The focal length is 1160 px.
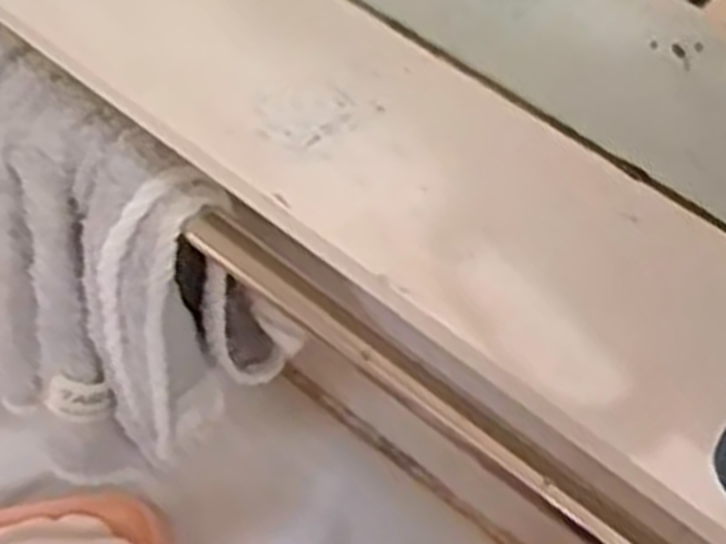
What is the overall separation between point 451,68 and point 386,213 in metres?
0.082

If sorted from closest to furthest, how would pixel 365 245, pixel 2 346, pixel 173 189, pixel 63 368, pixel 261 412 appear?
1. pixel 365 245
2. pixel 173 189
3. pixel 63 368
4. pixel 2 346
5. pixel 261 412

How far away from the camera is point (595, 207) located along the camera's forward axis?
38.1cm

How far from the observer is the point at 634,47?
0.399m

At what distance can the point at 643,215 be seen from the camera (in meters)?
0.380

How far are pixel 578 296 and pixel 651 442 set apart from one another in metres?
0.055

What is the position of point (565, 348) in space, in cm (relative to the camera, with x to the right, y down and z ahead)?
(6.1, 2.3, 34.7)

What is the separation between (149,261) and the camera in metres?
0.496

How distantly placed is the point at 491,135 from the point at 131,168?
0.161m

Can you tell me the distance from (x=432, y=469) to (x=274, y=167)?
1.019ft

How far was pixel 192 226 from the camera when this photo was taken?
480 mm

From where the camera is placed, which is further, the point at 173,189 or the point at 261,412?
the point at 261,412

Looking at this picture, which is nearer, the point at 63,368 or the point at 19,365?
the point at 63,368

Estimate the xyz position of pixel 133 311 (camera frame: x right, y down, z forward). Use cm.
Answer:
(-9.7, 1.7, 51.3)

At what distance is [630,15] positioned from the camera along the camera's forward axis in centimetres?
40.3

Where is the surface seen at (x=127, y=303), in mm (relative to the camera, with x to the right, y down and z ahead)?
(-100, 14, 513)

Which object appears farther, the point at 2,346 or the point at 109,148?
the point at 2,346

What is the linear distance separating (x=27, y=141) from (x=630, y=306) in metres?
0.275

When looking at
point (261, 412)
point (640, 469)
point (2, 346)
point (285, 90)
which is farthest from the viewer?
point (261, 412)

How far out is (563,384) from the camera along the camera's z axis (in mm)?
340

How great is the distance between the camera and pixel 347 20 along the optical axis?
0.447 metres

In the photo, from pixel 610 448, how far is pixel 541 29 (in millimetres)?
179

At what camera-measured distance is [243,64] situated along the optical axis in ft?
1.414
